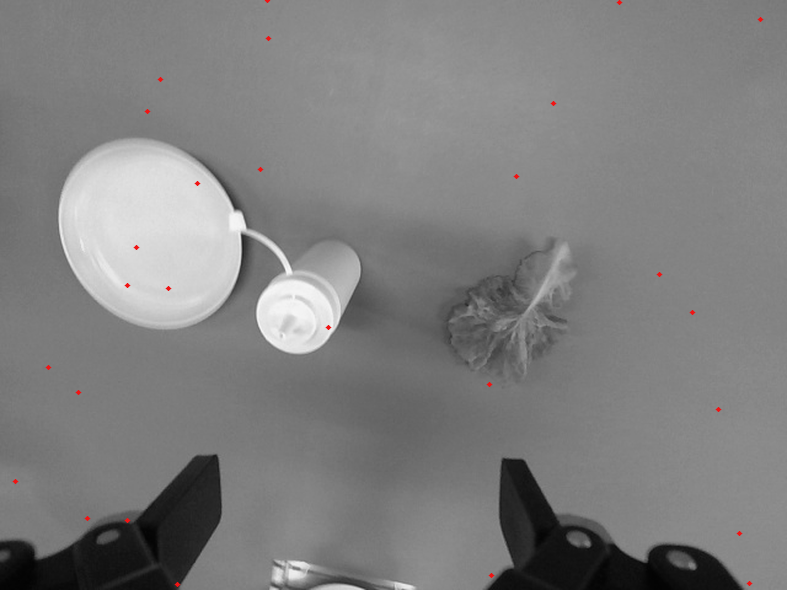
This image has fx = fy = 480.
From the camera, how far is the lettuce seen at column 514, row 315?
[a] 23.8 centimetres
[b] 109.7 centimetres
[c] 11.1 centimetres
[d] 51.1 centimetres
[d] 51.1 centimetres
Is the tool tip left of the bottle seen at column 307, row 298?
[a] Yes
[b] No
[b] No
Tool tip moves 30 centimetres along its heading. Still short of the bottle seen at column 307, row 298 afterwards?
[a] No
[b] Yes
[a] No
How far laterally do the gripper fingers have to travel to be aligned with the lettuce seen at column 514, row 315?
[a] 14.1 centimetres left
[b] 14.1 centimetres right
[b] 14.1 centimetres right
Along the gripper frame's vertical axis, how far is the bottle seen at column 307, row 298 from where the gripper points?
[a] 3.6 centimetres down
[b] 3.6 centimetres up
[b] 3.6 centimetres up
